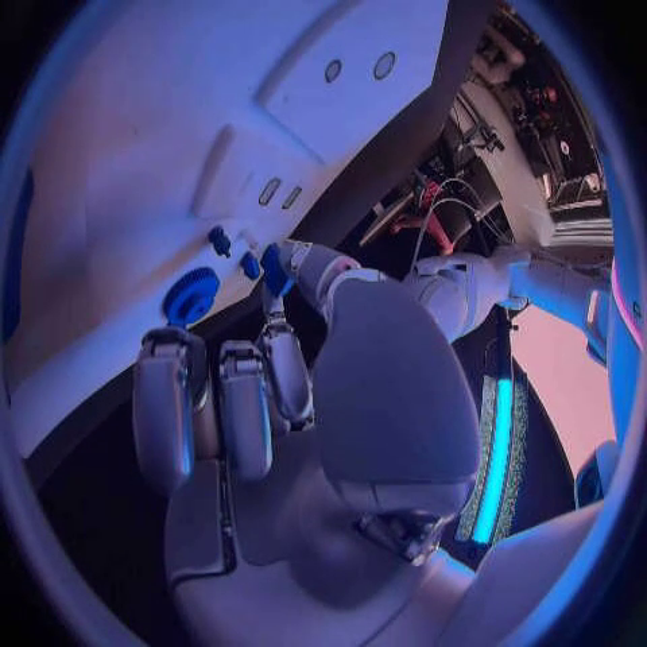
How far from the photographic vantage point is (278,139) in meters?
0.10

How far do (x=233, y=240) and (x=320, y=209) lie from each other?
148mm

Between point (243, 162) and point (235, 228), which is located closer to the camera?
point (243, 162)

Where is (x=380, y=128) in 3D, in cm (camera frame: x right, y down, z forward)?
(7.2, -18.3, 15.9)

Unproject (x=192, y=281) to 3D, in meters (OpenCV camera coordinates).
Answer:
(-0.111, -0.030, 0.136)

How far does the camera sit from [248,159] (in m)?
0.09

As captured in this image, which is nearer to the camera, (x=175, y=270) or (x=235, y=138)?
(x=235, y=138)

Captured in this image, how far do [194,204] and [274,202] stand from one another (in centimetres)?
7.6

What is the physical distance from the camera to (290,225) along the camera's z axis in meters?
0.23

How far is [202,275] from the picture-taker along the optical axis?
5.73 inches

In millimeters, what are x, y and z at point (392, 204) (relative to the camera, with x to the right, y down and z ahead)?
(596, -771, 1277)

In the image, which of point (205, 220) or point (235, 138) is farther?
point (205, 220)

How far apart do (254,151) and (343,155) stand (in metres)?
0.12

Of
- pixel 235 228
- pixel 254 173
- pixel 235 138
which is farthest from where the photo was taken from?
pixel 235 228

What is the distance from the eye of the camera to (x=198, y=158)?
67mm

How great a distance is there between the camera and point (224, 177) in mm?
87

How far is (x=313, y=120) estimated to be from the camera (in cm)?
9.5

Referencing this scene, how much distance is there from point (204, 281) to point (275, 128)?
11.9cm

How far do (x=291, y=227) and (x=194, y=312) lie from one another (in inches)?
5.92

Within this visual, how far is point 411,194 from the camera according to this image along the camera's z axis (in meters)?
1.16

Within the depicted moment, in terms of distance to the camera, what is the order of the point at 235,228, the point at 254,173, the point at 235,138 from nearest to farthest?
1. the point at 235,138
2. the point at 254,173
3. the point at 235,228

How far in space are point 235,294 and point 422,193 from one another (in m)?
1.30

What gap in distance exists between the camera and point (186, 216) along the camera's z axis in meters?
0.09
